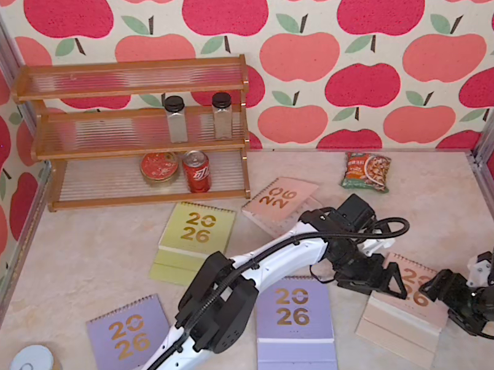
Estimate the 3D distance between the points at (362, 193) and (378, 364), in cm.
42.9
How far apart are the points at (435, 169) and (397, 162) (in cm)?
10.4
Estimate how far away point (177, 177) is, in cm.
114.2
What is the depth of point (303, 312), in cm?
90.9
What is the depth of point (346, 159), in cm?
120.2
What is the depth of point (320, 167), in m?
1.198
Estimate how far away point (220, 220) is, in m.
1.079
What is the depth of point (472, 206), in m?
1.114
